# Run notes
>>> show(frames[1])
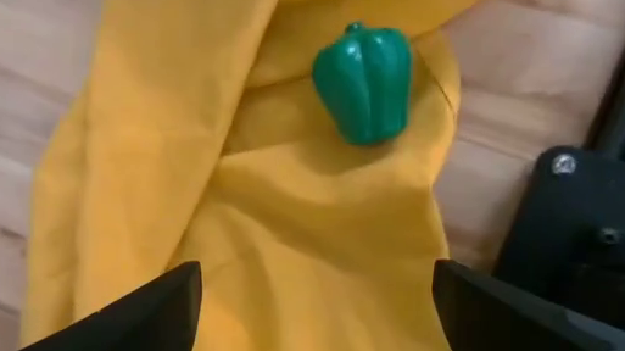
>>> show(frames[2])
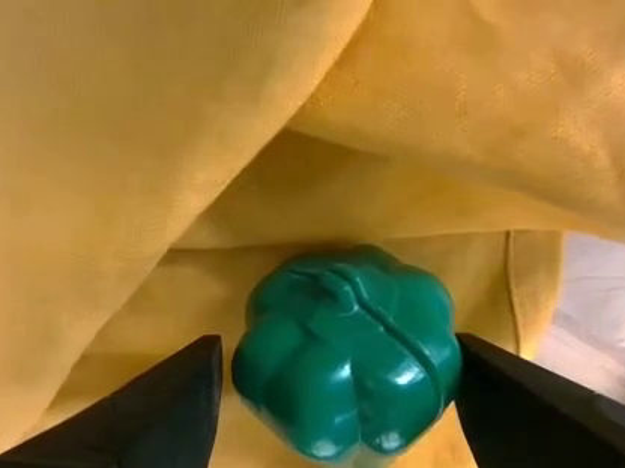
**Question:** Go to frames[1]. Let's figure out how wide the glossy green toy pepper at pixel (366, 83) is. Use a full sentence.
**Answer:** In reality, the glossy green toy pepper at pixel (366, 83) is 1.8in wide.

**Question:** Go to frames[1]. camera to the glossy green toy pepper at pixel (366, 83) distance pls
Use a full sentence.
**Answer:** The estimated depth of the glossy green toy pepper at pixel (366, 83) from the camera is 7.2in.

